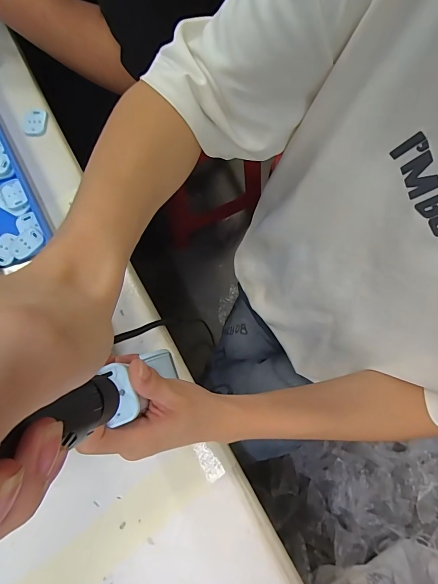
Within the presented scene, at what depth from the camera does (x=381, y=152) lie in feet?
0.81

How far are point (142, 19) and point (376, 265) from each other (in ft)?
1.87

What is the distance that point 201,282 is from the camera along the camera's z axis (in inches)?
45.04

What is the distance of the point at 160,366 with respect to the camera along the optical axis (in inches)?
13.14

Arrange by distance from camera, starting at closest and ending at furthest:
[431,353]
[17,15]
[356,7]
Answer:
[356,7]
[431,353]
[17,15]

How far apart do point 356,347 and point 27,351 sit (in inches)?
15.54

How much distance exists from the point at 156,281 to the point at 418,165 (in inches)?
36.31

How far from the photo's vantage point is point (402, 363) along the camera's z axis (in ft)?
1.12

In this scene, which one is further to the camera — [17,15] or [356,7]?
[17,15]

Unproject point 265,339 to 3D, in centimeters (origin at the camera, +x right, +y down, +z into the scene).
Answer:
(7.3, 7.5, 53.9)

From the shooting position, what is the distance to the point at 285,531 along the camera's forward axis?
3.153 feet

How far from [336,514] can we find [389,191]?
1019 millimetres

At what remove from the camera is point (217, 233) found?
1.16 metres

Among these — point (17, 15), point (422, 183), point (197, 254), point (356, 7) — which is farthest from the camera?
point (197, 254)

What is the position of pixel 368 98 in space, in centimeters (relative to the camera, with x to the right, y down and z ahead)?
(9.7, -12.6, 22.4)

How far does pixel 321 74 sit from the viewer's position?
237 mm

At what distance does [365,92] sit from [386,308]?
0.20 metres

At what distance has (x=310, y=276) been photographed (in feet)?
1.38

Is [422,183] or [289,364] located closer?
[422,183]

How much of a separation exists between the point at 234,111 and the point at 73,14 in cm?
31.0

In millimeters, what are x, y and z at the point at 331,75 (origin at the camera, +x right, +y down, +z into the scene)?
(77, -148, 234)

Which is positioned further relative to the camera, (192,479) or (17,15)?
(17,15)

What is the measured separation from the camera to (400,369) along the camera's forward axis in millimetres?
345
